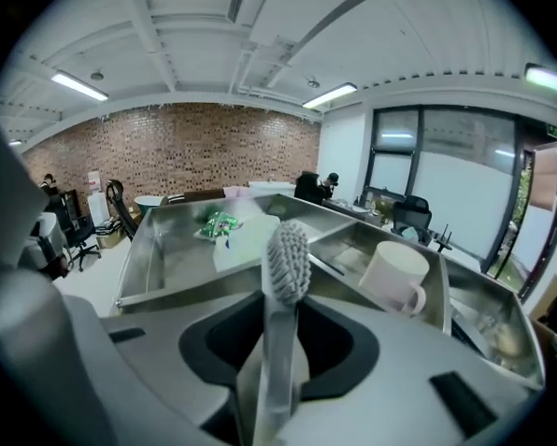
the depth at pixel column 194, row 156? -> 2596 millimetres
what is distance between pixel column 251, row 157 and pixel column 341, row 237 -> 3241 millimetres
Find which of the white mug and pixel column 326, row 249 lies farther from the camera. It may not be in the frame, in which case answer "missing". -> pixel column 326, row 249
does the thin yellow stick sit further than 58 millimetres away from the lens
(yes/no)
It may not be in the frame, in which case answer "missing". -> missing
